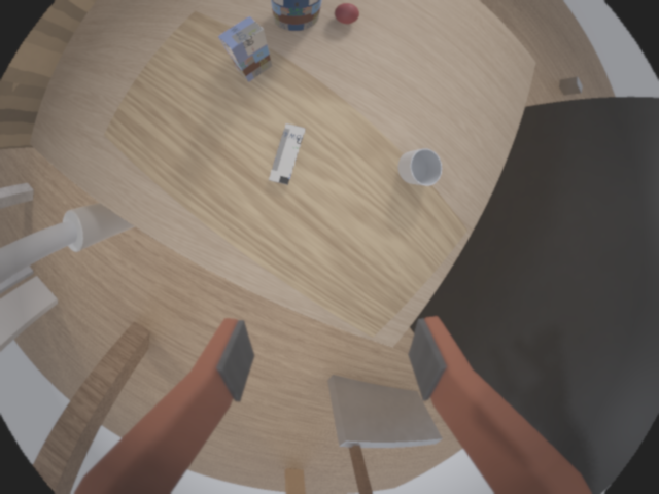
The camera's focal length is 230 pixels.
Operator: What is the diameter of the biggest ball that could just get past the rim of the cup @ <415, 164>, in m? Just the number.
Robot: 0.051
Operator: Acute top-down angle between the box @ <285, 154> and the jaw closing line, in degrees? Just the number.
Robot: 72
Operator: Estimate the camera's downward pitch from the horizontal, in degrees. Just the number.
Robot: 71
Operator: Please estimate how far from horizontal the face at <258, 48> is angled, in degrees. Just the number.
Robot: 90
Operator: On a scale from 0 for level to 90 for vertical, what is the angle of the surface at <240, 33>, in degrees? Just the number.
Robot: 0
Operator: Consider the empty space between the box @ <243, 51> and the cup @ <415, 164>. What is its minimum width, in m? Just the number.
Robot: 0.244
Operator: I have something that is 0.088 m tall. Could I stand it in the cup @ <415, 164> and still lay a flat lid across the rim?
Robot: No.
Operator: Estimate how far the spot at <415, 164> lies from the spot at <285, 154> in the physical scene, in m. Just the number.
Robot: 0.200
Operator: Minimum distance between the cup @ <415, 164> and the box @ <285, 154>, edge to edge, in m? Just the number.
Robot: 0.149
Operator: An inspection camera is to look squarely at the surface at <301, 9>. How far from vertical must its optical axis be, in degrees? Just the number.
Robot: 90
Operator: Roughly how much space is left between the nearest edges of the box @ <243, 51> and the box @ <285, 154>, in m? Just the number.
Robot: 0.094
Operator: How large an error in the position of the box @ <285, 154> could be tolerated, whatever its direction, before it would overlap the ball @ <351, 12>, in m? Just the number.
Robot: 0.201
